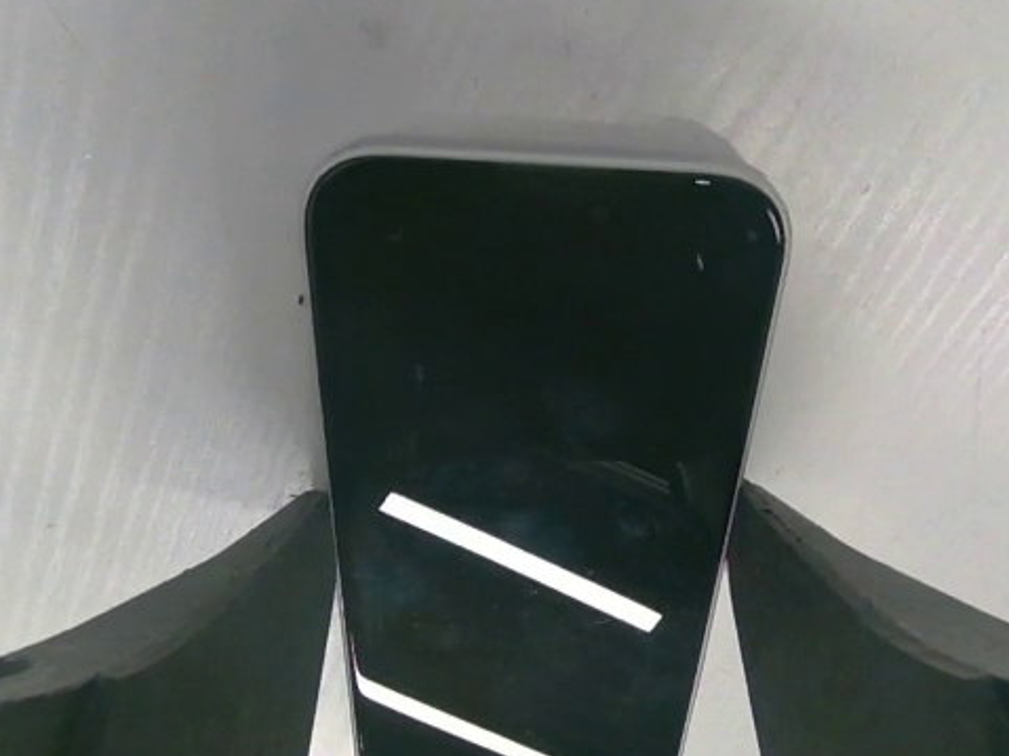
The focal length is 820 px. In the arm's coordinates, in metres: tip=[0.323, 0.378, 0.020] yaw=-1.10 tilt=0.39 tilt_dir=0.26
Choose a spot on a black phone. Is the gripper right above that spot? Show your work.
Black phone: pixel (527, 479)
Going straight down, the gripper lands at: (532, 501)
Offset right in the image: about -0.001 m
Offset up in the image: about 0.011 m
Image right, in the arm's axes = (cos(yaw), sin(yaw)) = (cos(-1.10), sin(-1.10)) = (0.454, -0.891)
Image up, in the arm's axes = (-sin(yaw), cos(yaw)) = (0.891, 0.454)
Move = offset right * image right + offset up * image up = -0.001 * (0.454, -0.891) + 0.011 * (0.891, 0.454) = (0.009, 0.006) m
Target = tip + move = (0.323, 0.378) + (0.009, 0.006) = (0.332, 0.384) m
Length of the move = sqrt(0.009^2 + 0.006^2) = 0.011 m
Lined up (within 0.02 m)? 0.011 < 0.02, so yes
